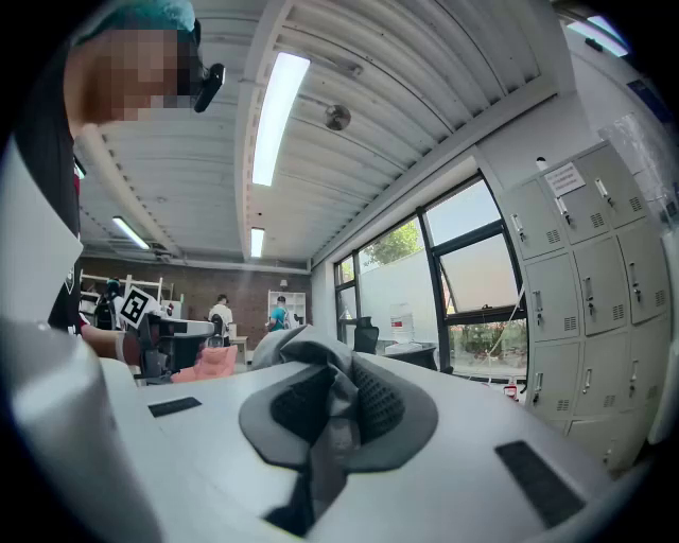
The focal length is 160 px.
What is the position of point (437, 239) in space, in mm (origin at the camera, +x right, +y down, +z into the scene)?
(1399, -465, 2058)

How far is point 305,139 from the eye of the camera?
149.3 centimetres

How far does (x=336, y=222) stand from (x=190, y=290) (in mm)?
4581

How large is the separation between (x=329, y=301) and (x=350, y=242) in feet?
6.069

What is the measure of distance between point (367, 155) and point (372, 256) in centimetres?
200.2

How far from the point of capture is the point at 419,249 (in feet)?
7.653

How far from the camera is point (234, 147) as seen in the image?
4.001 ft

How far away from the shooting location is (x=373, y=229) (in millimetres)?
2926

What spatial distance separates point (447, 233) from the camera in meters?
1.927

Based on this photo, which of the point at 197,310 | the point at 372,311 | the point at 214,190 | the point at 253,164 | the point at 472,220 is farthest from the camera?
the point at 197,310

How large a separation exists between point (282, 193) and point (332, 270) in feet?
8.908

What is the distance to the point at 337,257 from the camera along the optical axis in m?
4.270

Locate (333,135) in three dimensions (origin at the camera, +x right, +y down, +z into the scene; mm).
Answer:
(-64, -1522, 1470)

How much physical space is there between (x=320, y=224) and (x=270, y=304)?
293.2 centimetres

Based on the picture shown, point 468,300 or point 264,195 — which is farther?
point 264,195

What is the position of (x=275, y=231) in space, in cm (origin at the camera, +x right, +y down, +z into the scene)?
(-143.7, -89.9, 340.8)

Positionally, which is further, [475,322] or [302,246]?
[302,246]

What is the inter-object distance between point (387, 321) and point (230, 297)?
14.176 feet

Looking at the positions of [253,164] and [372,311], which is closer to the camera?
[253,164]

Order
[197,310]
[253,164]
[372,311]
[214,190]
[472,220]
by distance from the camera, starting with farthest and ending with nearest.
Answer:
[197,310] > [372,311] > [214,190] > [472,220] > [253,164]

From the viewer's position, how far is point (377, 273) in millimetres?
3173

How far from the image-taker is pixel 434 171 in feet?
5.528

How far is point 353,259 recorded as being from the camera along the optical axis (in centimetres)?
381.1
